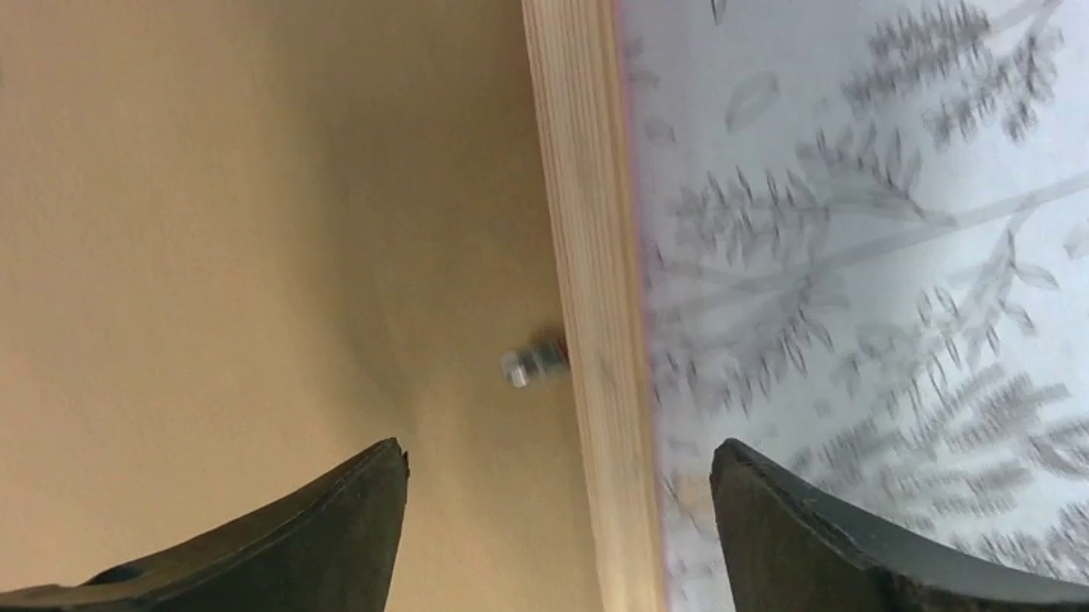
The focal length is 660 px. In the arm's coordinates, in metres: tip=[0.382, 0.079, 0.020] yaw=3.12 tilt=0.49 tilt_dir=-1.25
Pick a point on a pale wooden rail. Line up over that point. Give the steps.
Pale wooden rail: at (574, 52)
Where the gripper would land: (564, 430)
Error right in the picture: about 0.003 m
Error up in the picture: about 0.082 m
Picture right, in the arm's axes = (cos(yaw), sin(yaw)) = (cos(3.12), sin(3.12)) = (-1.000, 0.022)
Picture up, in the arm's axes = (-sin(yaw), cos(yaw)) = (-0.022, -1.000)
Move = error right * picture right + error up * picture up = 0.003 * (-1.000, 0.022) + 0.082 * (-0.022, -1.000) = (-0.005, -0.082) m
Target = tip + move = (0.382, 0.079) + (-0.005, -0.082) = (0.377, -0.003) m
Distance to move = sqrt((-0.005)^2 + (-0.082)^2) = 0.082 m
Lined up already (within 0.02 m)? 0.082 >= 0.02, so no
